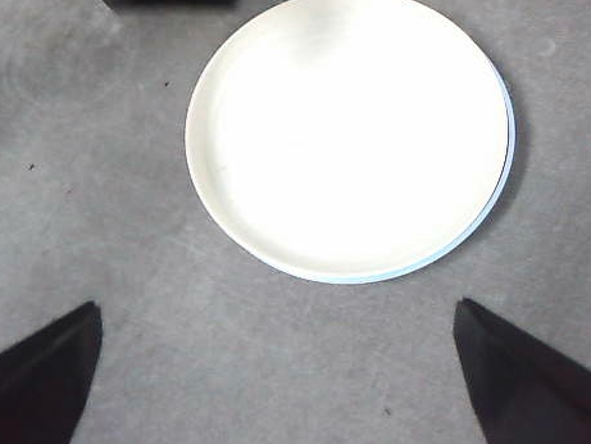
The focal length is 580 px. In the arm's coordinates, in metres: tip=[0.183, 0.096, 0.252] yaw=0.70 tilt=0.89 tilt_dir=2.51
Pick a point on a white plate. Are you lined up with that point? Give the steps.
White plate: pixel (351, 127)
Spot straight below the gripper: (391, 423)
Error right in the image ≈ -0.010 m
Error up in the image ≈ 0.186 m
Image right, in the arm's axes = (cos(yaw), sin(yaw)) = (cos(0.70), sin(0.70)) = (0.765, 0.644)
Image up, in the arm's axes = (-sin(yaw), cos(yaw)) = (-0.644, 0.765)
Move = error right × image right + error up × image up = -0.010 × (0.765, 0.644) + 0.186 × (-0.644, 0.765) = (-0.127, 0.136) m
New position = tip + move = (0.183, 0.096) + (-0.127, 0.136) = (0.056, 0.232) m
Length of the move = √((-0.127)² + 0.136²) = 0.186 m
Lined up (within 0.02 m)? 0.186 ≥ 0.02, so no
